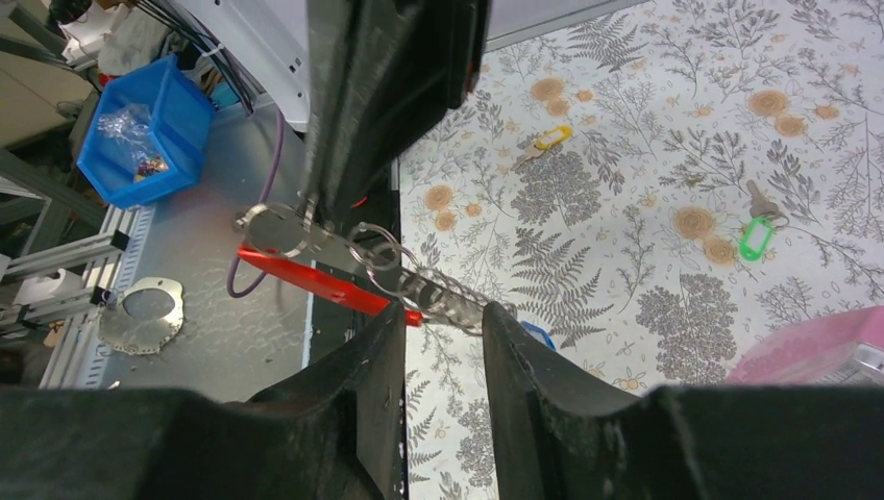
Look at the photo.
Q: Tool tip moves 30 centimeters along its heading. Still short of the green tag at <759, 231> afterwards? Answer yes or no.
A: no
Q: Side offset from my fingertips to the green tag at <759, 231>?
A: right: 31.4 centimeters
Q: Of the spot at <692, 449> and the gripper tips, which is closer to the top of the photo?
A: the gripper tips
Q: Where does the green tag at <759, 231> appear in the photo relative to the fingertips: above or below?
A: above
